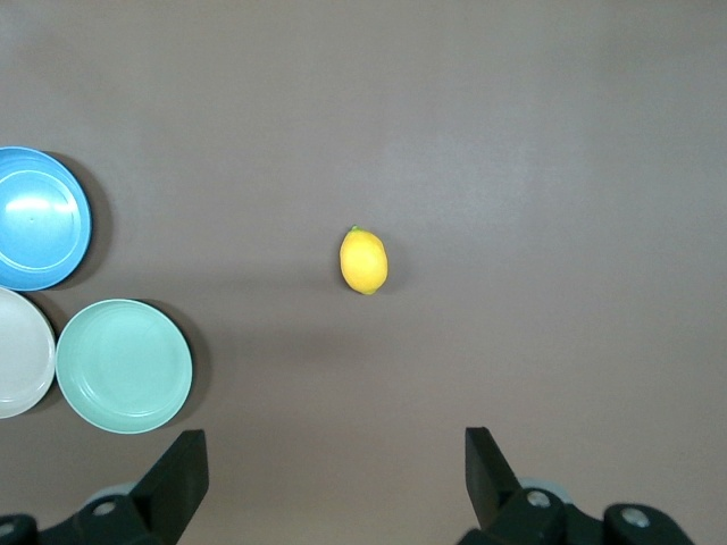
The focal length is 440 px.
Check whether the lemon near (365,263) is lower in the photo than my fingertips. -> no
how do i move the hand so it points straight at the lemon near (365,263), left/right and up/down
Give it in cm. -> 1.3 right / 2.7 up
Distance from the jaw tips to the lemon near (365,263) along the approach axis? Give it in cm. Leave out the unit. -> 39.7
